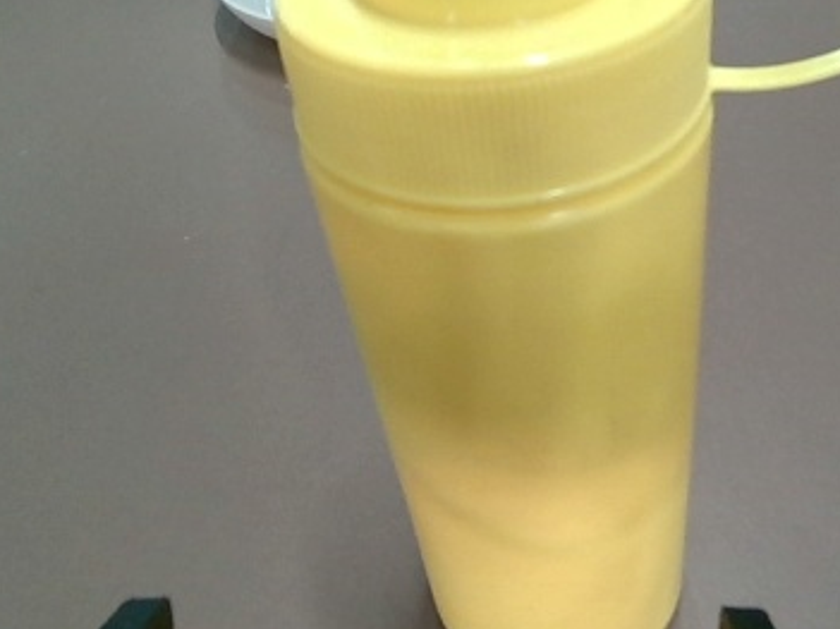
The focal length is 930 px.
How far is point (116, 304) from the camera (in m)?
0.331
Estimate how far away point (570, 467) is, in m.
0.156
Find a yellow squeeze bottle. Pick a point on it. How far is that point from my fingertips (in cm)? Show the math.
Where the fingertips would meet: pixel (454, 627), depth ≈ 16.4 cm
Yellow squeeze bottle: pixel (506, 264), depth ≈ 12.3 cm
Forward = object depth - fingertip depth = 12.3 - 16.4 = -4.1 cm
Right of the fingertips ≈ 1.0 cm
Down from the fingertips ≈ -6.3 cm
Distance = √(forward² + right² + down²) = √((-4.1)² + 1.0² + (-6.3)²) = 7.6 cm
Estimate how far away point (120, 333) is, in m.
0.320
